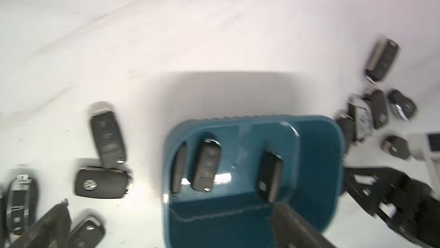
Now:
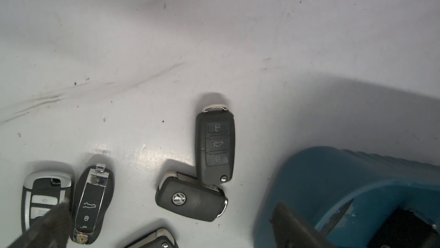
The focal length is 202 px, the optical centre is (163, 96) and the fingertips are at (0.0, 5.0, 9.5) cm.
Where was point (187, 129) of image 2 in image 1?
[86, 132]
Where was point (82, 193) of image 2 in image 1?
[10, 200]
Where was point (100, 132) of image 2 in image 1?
[19, 150]
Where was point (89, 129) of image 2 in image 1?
[9, 150]
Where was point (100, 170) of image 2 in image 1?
[22, 179]
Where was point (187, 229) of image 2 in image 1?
[111, 212]
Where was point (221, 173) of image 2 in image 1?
[117, 157]
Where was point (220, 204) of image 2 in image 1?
[124, 181]
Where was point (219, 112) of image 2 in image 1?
[103, 113]
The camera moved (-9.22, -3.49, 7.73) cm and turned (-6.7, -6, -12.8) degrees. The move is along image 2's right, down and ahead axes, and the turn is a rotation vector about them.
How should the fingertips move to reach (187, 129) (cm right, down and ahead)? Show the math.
Same point in image 1: (86, 132)
Lens distortion: small
Without the rotation = (86, 132) rotated by (6.7, 6, 12.8) degrees = (107, 93)
Disparity in x = 107 − 187 = -80 px
Pixels from centre = 107 − 163 = -56 px
Depth = (focal length × move right − pixels from centre × move ahead) / disparity = (202 × (-9.22) − (-56) × 7.73) / (-80) = (-1862.44 − (-432.88)) / (-80) = -1429.56 / (-80) = 17.9 cm
Right of the camera ≈ 2.1 cm
Down from the camera ≈ 2.7 cm
From the fingertips = (right, down, depth) − fingertips = (2.1, 2.7, 17.9) − (0.0, 5.0, 9.5) = (2.1, -2.3, 8.4) cm
Between the fingers? no
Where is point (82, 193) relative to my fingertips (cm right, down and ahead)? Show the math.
Same point in image 1: (10, 200)
Lens distortion: small
Without the rotation = (10, 200) rotated by (6.7, 6, 12.8) degrees = (32, 136)
Disparity in y = 136 − 193 = -57 px
Pixels from centre = 136 − 96 = 40 px
Depth = (focal length × move down − pixels from centre × move ahead) / disparity = (202 × (-3.49) − 40 × 7.73) / (-57) = (-704.98 − 309.2) / (-57) = -1014.18 / (-57) = 17.8 cm
Right of the camera ≈ -7.2 cm
Down from the camera ≈ 7.9 cm
From the fingertips = (right, down, depth) − fingertips = (-7.2, 7.9, 17.8) − (0.0, 5.0, 9.5) = (-7.2, 2.9, 8.3) cm
Between the fingers? no
